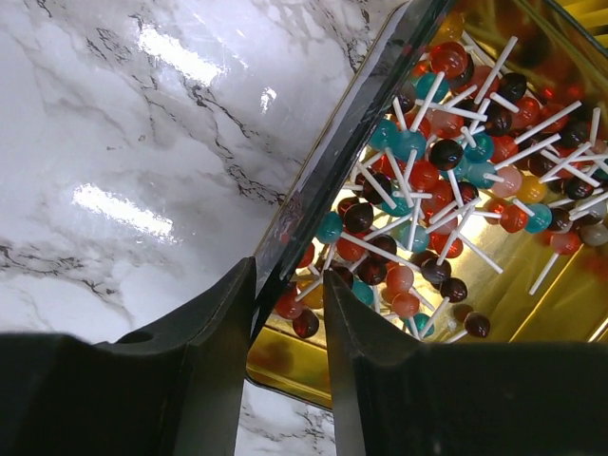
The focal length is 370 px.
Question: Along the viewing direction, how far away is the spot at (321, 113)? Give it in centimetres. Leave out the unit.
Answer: 17.1

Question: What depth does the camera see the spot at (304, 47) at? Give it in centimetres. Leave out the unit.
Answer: 16.0

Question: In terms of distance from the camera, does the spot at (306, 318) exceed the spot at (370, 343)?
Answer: Yes

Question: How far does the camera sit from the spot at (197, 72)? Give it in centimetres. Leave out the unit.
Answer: 15.5

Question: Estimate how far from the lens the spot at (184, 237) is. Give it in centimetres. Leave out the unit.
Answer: 17.6

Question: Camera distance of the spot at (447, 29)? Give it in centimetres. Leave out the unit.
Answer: 15.1

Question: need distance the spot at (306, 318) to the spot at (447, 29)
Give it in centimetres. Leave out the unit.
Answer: 14.3

